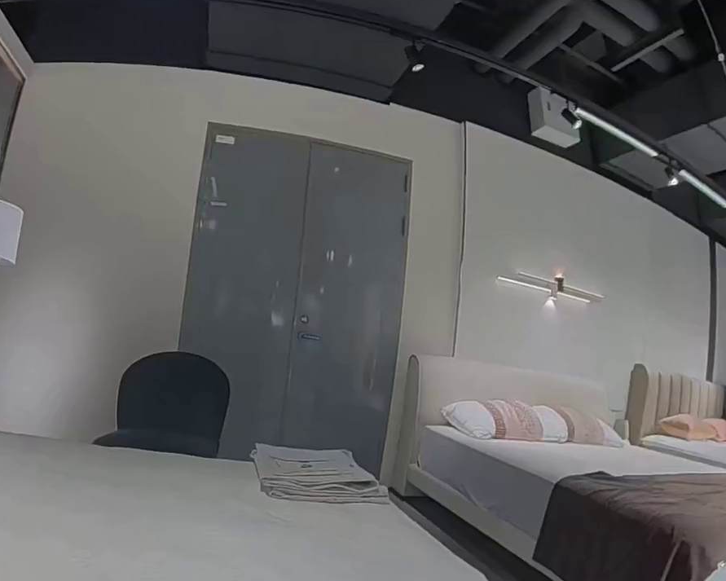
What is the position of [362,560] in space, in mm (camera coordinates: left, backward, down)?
(-17, -681, 439)

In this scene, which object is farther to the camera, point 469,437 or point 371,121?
point 371,121

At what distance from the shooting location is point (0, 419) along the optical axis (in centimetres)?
211.9

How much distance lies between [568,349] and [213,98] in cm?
326.6

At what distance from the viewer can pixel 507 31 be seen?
10.714 feet

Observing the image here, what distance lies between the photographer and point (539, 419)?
9.277 ft

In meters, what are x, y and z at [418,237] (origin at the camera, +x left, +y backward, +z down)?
(-0.397, -3.301, -0.376)

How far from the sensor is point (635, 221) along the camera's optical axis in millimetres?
4166

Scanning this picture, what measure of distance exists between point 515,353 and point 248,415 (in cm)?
202.8

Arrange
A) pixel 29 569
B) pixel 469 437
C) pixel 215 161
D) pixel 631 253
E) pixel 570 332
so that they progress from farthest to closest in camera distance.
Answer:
pixel 631 253 > pixel 570 332 > pixel 215 161 > pixel 469 437 > pixel 29 569

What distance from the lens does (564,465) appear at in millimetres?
1880

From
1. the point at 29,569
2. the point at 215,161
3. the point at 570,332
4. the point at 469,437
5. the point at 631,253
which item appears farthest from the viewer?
the point at 631,253

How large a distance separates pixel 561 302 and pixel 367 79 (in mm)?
2233

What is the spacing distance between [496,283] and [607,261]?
1.33 m

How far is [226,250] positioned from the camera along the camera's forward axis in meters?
2.83

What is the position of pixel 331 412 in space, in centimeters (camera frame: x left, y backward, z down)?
(19.5, -295.3, 79.3)

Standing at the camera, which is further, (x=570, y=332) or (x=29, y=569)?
(x=570, y=332)

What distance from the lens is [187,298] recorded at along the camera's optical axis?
2.70 metres

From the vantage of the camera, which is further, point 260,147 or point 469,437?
point 260,147

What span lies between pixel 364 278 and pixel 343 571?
2.55m

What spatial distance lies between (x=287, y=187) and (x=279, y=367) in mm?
1189

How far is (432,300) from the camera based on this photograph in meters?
3.28

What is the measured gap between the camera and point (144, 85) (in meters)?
2.77
